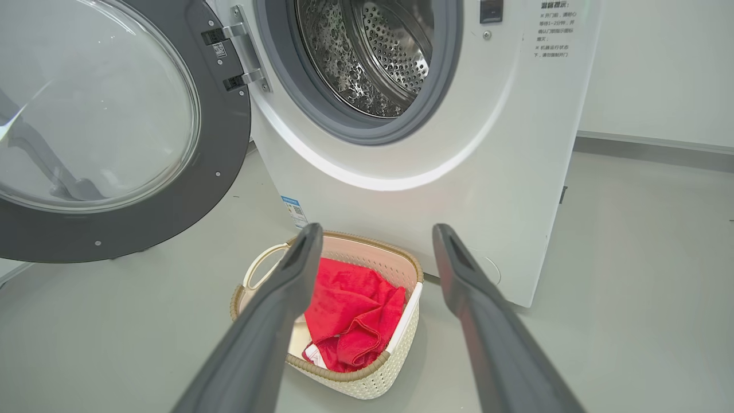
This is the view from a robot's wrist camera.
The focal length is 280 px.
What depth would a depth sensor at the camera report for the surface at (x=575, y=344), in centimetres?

46.2

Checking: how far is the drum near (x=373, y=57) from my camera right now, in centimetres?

77.0

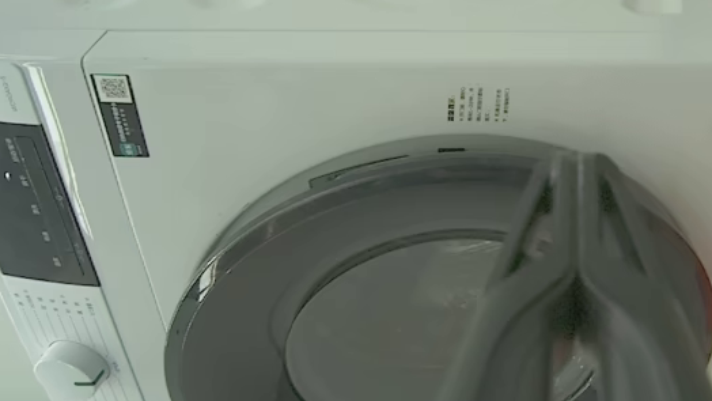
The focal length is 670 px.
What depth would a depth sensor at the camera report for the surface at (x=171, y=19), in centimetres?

57.0

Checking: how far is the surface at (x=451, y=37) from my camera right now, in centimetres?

50.8

